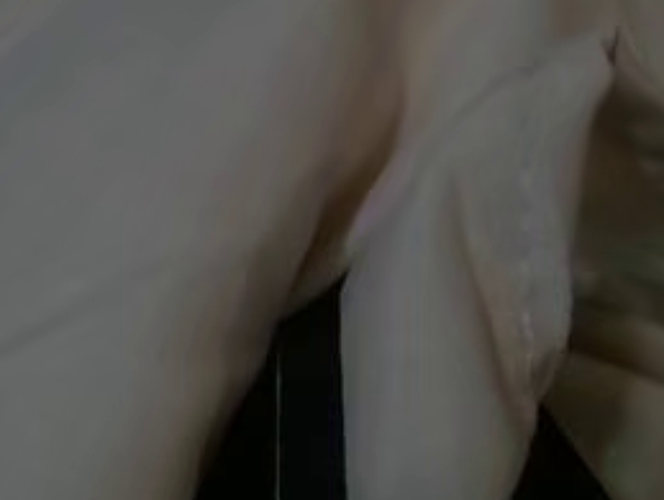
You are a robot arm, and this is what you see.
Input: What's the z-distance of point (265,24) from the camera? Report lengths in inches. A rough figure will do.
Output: 4 inches from the camera.
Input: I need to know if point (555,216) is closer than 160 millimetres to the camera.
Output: Yes
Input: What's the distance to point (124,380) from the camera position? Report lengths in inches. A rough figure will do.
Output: About 3 inches from the camera.
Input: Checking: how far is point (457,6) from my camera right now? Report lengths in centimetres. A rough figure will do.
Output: I'd estimate 10 centimetres.
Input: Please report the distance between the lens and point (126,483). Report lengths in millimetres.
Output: 67 millimetres.
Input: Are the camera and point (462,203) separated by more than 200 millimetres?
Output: No
